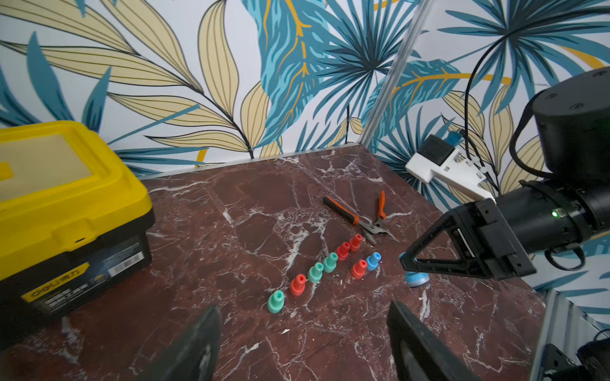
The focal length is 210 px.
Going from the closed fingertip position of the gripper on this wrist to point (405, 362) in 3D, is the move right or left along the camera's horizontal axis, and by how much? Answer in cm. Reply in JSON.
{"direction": "right", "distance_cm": 3.8}

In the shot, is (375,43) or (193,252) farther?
(375,43)

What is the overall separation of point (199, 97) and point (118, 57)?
144mm

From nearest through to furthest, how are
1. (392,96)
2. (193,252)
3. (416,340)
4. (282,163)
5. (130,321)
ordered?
(416,340) → (130,321) → (193,252) → (282,163) → (392,96)

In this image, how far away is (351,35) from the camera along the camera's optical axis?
617 millimetres

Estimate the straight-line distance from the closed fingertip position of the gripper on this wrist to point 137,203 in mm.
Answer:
266

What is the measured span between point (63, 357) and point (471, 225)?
0.49 metres

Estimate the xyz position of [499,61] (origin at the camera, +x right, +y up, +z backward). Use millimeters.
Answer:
(532, 327, -581)

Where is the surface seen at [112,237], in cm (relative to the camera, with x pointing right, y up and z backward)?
(-23.2, -5.4, -25.8)

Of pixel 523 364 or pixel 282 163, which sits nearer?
pixel 523 364

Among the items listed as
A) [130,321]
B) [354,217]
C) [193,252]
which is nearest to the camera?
[130,321]

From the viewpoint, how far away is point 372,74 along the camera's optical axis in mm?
766

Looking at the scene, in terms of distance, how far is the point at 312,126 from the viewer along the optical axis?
75.1 centimetres

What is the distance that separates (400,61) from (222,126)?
66.7 cm

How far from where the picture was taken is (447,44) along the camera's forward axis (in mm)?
668

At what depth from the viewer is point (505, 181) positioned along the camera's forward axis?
627 millimetres

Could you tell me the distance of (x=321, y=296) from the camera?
0.40 meters

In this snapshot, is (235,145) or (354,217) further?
(235,145)

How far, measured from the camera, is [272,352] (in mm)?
321

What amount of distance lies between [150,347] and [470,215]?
42.0 cm

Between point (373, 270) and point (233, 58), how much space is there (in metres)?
0.54

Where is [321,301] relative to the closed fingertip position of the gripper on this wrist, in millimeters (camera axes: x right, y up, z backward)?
(31, -144, -301)

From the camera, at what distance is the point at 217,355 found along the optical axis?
0.297ft

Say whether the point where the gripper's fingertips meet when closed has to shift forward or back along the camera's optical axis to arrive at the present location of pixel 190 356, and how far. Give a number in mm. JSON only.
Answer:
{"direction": "back", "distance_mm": 26}

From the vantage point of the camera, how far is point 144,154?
0.48 metres

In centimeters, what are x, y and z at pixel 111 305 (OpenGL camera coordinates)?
(-27.8, -15.7, -30.7)

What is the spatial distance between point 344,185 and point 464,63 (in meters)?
0.50
